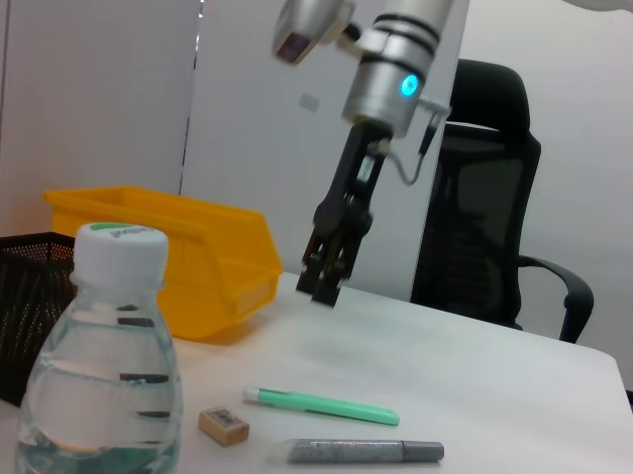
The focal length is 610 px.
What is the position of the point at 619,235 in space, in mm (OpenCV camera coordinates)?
(1168, -6, 2415)

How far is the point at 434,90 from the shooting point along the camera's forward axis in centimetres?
89.1

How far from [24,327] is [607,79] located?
2393 millimetres

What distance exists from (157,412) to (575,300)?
1.457 meters

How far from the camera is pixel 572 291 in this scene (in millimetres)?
1527

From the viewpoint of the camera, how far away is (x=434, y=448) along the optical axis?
45.0 centimetres

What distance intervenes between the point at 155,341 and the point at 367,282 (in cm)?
72.8

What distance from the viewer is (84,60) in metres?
0.700

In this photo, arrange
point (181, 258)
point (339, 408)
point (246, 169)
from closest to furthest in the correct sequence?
point (339, 408) < point (181, 258) < point (246, 169)

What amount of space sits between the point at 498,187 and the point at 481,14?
88.8cm

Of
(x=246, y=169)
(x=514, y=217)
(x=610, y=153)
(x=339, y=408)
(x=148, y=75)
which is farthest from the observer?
(x=610, y=153)

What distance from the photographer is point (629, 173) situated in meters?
2.368

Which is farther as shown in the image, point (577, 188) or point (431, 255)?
point (577, 188)

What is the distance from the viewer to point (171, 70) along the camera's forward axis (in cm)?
89.0

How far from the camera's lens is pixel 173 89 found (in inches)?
35.61

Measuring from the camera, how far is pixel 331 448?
1.398ft

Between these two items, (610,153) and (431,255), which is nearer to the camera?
(431,255)

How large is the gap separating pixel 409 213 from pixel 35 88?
20.64 inches

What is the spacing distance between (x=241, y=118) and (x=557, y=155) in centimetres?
181.4

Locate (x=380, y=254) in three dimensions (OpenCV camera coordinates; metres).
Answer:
(0.096, 0.027, 0.933)

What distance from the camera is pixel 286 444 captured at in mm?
443

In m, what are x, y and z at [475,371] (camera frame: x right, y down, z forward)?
(0.167, 0.142, 0.653)

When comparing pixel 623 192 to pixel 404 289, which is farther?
pixel 623 192
